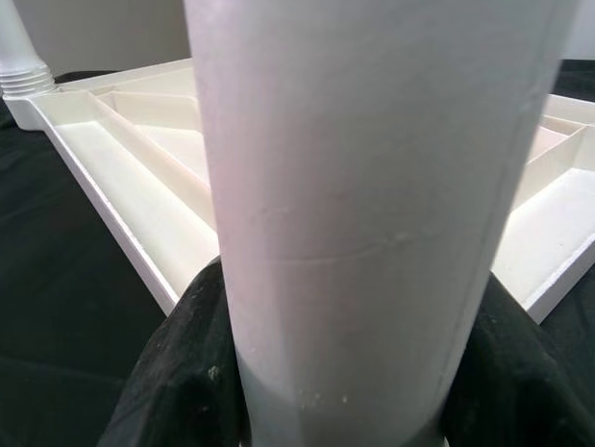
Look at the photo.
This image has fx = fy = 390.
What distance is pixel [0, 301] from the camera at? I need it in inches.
8 in
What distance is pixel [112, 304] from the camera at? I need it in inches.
8 in
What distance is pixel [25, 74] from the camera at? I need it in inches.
15 in
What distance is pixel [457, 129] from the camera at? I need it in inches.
2 in
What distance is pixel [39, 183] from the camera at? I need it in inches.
12 in
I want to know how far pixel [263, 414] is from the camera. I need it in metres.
0.06 m
